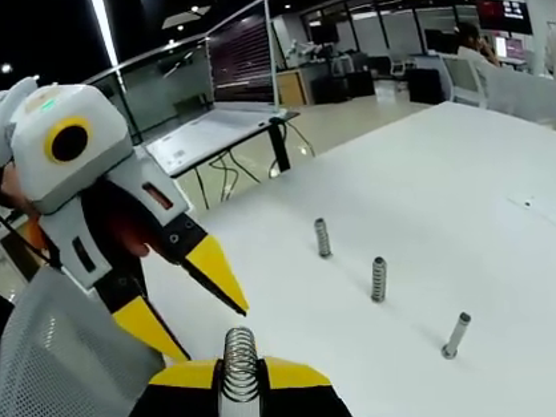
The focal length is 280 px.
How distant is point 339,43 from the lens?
493.5cm

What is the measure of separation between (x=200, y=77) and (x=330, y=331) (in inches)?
243.30

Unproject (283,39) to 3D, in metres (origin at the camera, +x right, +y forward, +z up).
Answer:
(0.259, 5.220, 3.609)

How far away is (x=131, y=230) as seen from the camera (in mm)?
170

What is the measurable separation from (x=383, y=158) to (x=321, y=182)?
171 millimetres

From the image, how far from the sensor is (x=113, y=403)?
0.201 meters

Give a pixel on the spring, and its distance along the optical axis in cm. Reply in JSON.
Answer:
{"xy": [238, 364], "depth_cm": 10.7}

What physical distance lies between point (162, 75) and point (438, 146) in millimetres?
5976

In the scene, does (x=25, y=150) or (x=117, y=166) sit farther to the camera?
(x=117, y=166)

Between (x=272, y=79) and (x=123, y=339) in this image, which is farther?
(x=272, y=79)

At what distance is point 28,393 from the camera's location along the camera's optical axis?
0.409 ft

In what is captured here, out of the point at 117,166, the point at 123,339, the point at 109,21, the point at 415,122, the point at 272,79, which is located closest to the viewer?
the point at 117,166

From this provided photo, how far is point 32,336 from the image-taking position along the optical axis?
0.167 meters

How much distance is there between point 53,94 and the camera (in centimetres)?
10.5

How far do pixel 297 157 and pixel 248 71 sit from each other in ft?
8.018

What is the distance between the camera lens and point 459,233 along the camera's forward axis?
0.347 m

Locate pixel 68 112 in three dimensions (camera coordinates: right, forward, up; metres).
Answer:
(-0.102, 0.107, 0.053)

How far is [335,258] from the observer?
0.373 meters
